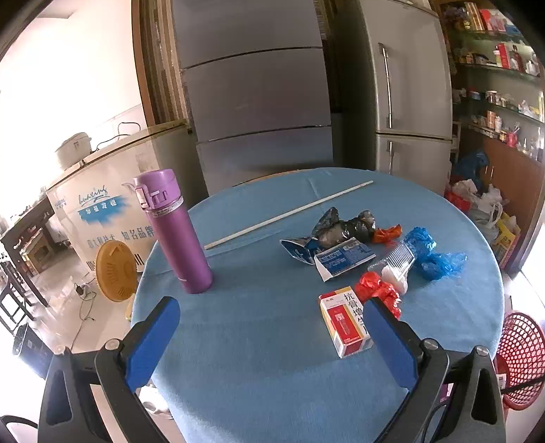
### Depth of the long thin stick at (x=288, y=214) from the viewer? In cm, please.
54.0cm

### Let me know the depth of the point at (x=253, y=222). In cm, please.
52.8cm

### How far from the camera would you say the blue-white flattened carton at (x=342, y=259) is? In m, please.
0.326m

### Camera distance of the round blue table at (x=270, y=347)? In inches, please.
9.9in

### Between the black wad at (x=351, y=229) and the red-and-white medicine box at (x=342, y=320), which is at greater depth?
The black wad

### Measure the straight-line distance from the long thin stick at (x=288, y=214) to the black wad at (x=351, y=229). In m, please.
0.202m

